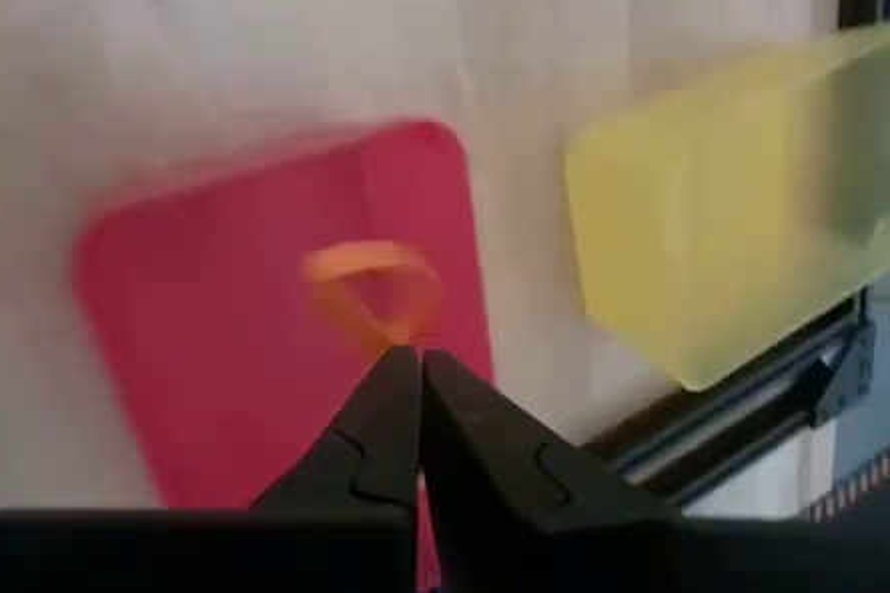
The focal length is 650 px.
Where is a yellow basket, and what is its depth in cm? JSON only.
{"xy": [746, 187], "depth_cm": 37.2}
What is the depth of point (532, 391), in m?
0.351
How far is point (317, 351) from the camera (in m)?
0.283
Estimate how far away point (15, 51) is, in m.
0.208
